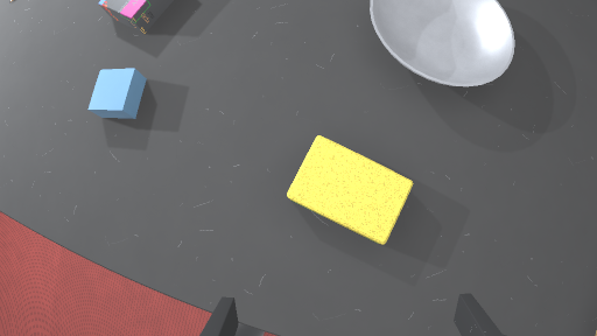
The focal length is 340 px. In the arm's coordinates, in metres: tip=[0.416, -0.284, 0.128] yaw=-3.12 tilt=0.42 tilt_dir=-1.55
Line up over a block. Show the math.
Block: pixel (118, 93)
Where the gripper would land: (334, 269)
Gap right in the picture ≈ -0.239 m
Gap up in the picture ≈ 0.189 m
Picture right, in the arm's axes = (cos(yaw), sin(yaw)) = (cos(-3.12), sin(-3.12)) = (-1.000, -0.022)
Picture up, in the arm's axes = (-sin(yaw), cos(yaw)) = (0.022, -1.000)
Move = gap right × picture right + gap up × picture up = -0.239 × (-1.000, -0.022) + 0.189 × (0.022, -1.000) = (0.243, -0.184) m
Goal = tip + move = (0.416, -0.284) + (0.243, -0.184) = (0.659, -0.468) m
Distance to move = √(0.243² + (-0.184)²) = 0.305 m
Lined up before the move (within 0.02 m)? 0.305 ≥ 0.02, so no
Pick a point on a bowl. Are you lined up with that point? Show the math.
Bowl: pixel (442, 26)
Where the gripper would land: (334, 269)
Gap right in the picture ≈ 0.133 m
Gap up in the picture ≈ 0.279 m
Picture right, in the arm's axes = (cos(yaw), sin(yaw)) = (cos(-3.12), sin(-3.12)) = (-1.000, -0.022)
Picture up, in the arm's axes = (-sin(yaw), cos(yaw)) = (0.022, -1.000)
Move = gap right × picture right + gap up × picture up = 0.133 × (-1.000, -0.022) + 0.279 × (0.022, -1.000) = (-0.127, -0.282) m
Goal = tip + move = (0.416, -0.284) + (-0.127, -0.282) = (0.289, -0.566) m
Distance to move = √((-0.127)² + (-0.282)²) = 0.309 m
Lined up (within 0.02 m)? 0.309 ≥ 0.02, so no
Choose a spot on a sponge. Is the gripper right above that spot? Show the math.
Sponge: pixel (350, 189)
Where the gripper would land: (334, 269)
Gap right in the picture ≈ 0.014 m
Gap up in the picture ≈ 0.076 m
Picture right, in the arm's axes = (cos(yaw), sin(yaw)) = (cos(-3.12), sin(-3.12)) = (-1.000, -0.022)
Picture up, in the arm's axes = (-sin(yaw), cos(yaw)) = (0.022, -1.000)
Move = gap right × picture right + gap up × picture up = 0.014 × (-1.000, -0.022) + 0.076 × (0.022, -1.000) = (-0.012, -0.076) m
Goal = tip + move = (0.416, -0.284) + (-0.012, -0.076) = (0.404, -0.360) m
Distance to move = √((-0.012)² + (-0.076)²) = 0.077 m
Lined up (within 0.02 m)? 0.077 ≥ 0.02, so no
